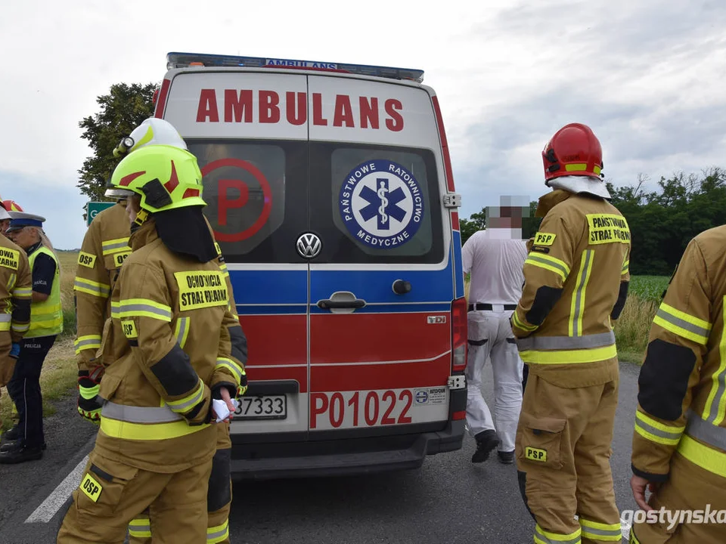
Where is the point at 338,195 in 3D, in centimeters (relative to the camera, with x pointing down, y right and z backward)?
(-46, -15, -332)

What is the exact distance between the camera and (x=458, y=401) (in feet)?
11.3

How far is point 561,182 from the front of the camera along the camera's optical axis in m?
2.86

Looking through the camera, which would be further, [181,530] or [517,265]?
[517,265]

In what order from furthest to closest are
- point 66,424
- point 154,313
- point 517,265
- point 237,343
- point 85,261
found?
1. point 66,424
2. point 517,265
3. point 85,261
4. point 237,343
5. point 154,313

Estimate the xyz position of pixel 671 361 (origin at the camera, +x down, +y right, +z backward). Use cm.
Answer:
(27, 93, -167)

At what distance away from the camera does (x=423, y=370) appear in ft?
11.1

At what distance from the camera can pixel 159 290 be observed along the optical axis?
2035 millimetres

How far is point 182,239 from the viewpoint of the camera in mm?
2121

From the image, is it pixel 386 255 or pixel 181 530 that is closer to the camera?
pixel 181 530

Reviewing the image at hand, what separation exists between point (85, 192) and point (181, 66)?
1057 cm

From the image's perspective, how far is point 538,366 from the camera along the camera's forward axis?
9.09 ft

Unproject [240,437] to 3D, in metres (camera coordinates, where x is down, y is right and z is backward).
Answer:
(0.94, -0.70, -3.16)

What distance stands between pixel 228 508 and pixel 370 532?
1.11m

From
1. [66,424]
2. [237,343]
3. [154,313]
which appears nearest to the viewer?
[154,313]

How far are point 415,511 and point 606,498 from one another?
1.31 meters

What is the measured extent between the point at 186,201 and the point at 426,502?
2686 millimetres

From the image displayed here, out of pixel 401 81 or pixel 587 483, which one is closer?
pixel 587 483

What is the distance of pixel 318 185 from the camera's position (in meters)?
3.29

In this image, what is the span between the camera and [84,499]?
6.51 feet

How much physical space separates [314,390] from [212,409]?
3.69 ft

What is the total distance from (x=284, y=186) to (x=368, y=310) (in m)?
0.88

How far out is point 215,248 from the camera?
226 cm
